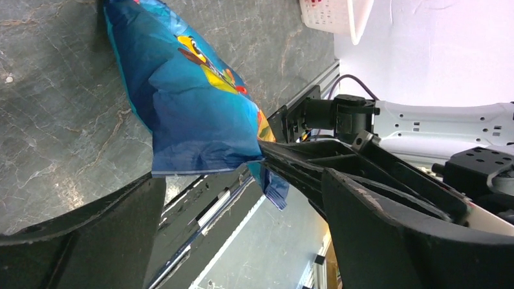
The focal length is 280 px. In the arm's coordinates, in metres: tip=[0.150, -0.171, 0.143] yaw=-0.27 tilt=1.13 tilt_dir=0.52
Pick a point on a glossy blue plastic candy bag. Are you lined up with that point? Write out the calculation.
Glossy blue plastic candy bag: at (204, 120)
Spot straight below the gripper: (209, 163)
Error right in the picture ≈ 0.005 m
Error up in the picture ≈ 0.024 m
Picture right, in the arm's axes = (cos(yaw), sin(yaw)) = (cos(-0.27), sin(-0.27)) = (0.964, -0.267)
Picture up, in the arm's axes = (-sin(yaw), cos(yaw)) = (0.267, 0.964)
Move = error right · picture right + error up · picture up = 0.005 · (0.964, -0.267) + 0.024 · (0.267, 0.964) = (0.011, 0.022) m
Goal = tip + move = (0.150, -0.171) + (0.011, 0.022) = (0.161, -0.149) m
Length of the move = √(0.011² + 0.022²) = 0.025 m
Lined up (within 0.02 m)? 0.025 ≥ 0.02, so no
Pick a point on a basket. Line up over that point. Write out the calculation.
Basket: at (335, 0)
Spot straight below the gripper: (209, 163)
Error right in the picture ≈ 0.389 m
Error up in the picture ≈ 0.180 m
Picture right, in the arm's axes = (cos(yaw), sin(yaw)) = (cos(-0.27), sin(-0.27)) = (0.964, -0.267)
Picture up, in the arm's axes = (-sin(yaw), cos(yaw)) = (0.267, 0.964)
Move = error right · picture right + error up · picture up = 0.389 · (0.964, -0.267) + 0.180 · (0.267, 0.964) = (0.423, 0.070) m
Goal = tip + move = (0.150, -0.171) + (0.423, 0.070) = (0.573, -0.101) m
Length of the move = √(0.423² + 0.070²) = 0.429 m
Already lined up (within 0.02 m)? 0.429 ≥ 0.02, so no
